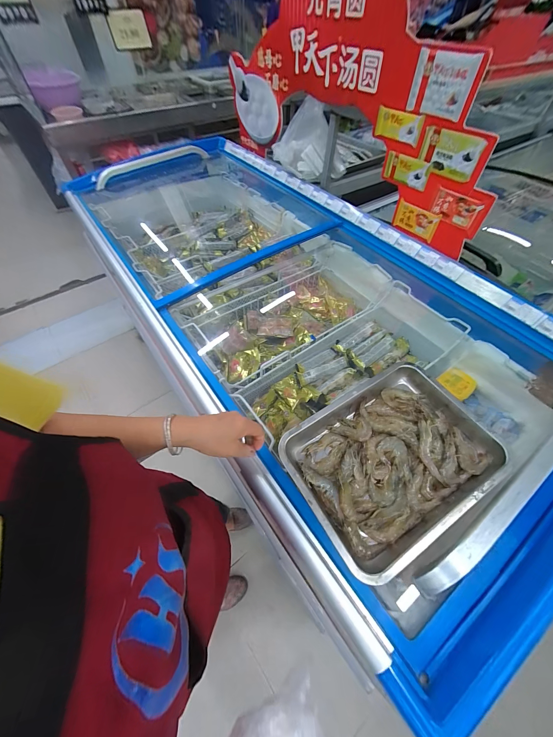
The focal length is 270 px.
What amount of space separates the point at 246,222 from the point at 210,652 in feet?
6.34

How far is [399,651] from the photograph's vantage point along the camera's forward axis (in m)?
0.39

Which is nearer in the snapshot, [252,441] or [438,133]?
[252,441]

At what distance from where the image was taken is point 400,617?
43.0 cm

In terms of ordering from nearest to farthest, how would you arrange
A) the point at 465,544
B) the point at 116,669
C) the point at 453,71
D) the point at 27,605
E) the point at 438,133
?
1. the point at 27,605
2. the point at 116,669
3. the point at 465,544
4. the point at 453,71
5. the point at 438,133

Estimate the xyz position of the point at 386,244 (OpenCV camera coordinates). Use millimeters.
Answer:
(399, -451, 995)

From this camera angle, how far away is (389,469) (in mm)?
516

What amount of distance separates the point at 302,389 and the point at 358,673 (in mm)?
621

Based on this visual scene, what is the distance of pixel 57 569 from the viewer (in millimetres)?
165

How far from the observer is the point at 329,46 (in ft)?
2.87

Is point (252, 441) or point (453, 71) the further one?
point (453, 71)

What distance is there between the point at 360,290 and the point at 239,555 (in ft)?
4.08

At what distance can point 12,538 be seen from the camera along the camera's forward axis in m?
0.16

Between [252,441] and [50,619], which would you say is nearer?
[50,619]

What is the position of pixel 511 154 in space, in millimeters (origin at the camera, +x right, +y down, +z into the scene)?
(1596, -1450, 1854)

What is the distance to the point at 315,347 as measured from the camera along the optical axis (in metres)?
1.00

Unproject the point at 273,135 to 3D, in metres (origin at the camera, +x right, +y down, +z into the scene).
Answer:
(-0.013, -1.111, 1.302)

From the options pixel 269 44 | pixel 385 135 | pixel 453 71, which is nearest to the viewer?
pixel 453 71

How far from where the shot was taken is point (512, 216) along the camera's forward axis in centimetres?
183.4

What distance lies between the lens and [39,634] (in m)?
0.15

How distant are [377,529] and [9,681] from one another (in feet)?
1.53

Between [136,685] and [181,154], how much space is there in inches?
71.04

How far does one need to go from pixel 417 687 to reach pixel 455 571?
0.15 m
